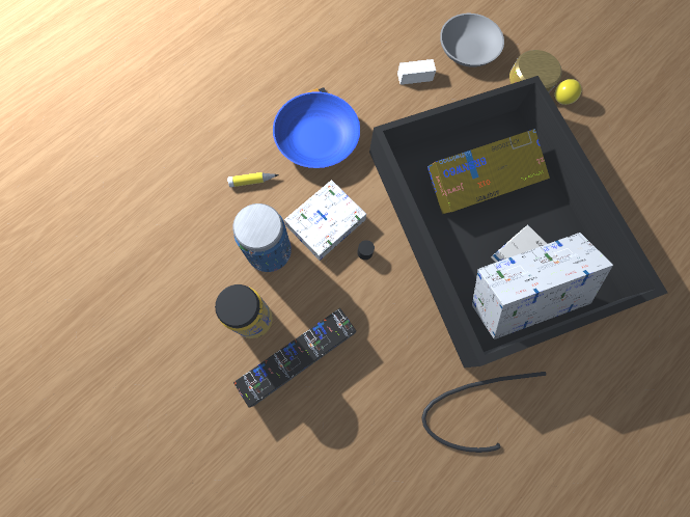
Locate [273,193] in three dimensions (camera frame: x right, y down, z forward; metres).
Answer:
(-0.125, -0.113, 0.710)

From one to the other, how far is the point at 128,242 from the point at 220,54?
1.324 ft

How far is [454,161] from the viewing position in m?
0.67

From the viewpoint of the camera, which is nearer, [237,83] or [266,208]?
[266,208]

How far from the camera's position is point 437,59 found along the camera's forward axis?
80.4 centimetres

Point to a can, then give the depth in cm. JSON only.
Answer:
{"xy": [536, 66], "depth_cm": 76.4}

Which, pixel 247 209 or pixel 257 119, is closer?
pixel 247 209

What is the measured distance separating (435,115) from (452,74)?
172 mm

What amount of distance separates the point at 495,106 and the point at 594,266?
33.7cm

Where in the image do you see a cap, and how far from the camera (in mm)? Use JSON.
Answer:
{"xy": [365, 249], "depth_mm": 659}

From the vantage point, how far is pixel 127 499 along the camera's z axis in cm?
56.5

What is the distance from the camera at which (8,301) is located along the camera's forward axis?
0.64 metres

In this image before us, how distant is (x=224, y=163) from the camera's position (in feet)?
2.37

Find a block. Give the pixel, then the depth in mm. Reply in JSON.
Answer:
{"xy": [416, 72], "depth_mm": 761}

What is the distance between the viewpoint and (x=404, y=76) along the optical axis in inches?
30.07

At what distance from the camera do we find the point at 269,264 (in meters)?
0.62

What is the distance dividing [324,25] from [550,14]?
457 mm

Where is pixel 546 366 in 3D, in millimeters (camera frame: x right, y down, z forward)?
(311, 168, 643)

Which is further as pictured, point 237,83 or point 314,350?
point 237,83

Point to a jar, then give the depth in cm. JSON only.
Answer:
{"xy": [243, 311], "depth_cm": 52.3}

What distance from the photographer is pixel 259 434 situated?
23.51 inches
